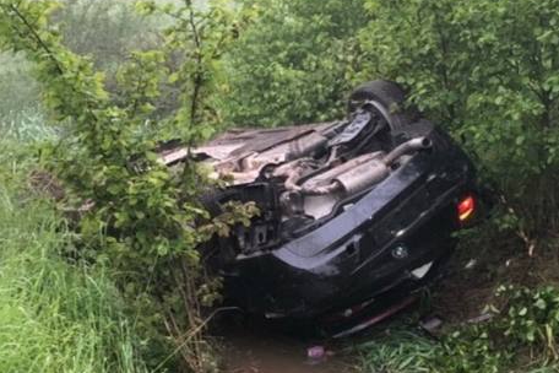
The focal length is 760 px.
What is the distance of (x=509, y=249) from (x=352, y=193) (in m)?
1.44

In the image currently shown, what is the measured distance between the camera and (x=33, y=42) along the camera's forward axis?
3.47m

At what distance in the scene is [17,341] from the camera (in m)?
2.85

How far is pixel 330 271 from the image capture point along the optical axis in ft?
15.1

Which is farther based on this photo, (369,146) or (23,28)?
(369,146)

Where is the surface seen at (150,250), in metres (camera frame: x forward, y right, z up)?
(3.70, -0.62, -0.31)

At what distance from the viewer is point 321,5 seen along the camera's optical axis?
798cm

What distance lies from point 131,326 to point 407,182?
2110 millimetres

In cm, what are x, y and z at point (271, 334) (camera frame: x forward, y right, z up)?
(538, -6, -105)

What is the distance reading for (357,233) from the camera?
4717 mm

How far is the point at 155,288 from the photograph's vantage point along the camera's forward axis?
152 inches

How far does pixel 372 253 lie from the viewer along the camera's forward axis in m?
4.71

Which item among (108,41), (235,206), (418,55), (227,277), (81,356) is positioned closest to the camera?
(81,356)

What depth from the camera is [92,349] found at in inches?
131

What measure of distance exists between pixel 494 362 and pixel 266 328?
5.38 feet

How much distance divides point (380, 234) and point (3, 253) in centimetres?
223

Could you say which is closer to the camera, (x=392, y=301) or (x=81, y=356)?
(x=81, y=356)

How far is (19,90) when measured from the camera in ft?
39.4

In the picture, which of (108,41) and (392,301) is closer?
(392,301)

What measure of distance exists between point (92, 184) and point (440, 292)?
9.73ft

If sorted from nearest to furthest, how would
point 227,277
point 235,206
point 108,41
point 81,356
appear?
1. point 81,356
2. point 235,206
3. point 227,277
4. point 108,41

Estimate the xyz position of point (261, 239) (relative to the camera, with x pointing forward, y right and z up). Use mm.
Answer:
(4913, -114, -344)

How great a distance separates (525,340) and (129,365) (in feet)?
8.02
